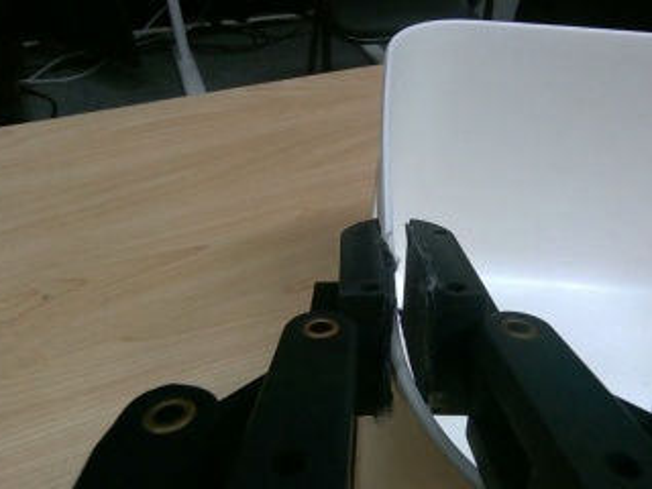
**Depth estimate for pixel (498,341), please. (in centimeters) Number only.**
6.9

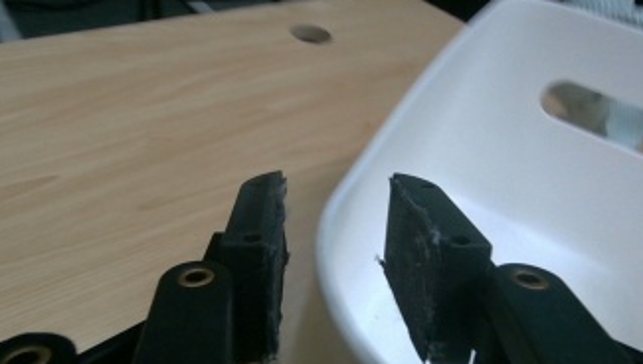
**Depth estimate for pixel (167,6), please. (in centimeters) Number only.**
116.0

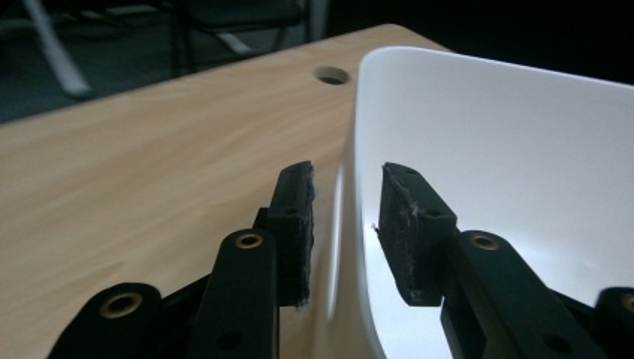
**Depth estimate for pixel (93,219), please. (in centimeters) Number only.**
24.3

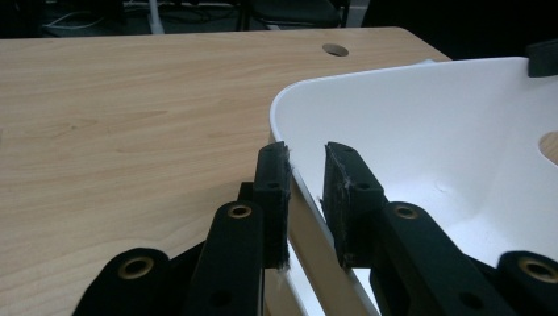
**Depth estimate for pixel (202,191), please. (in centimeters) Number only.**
26.6

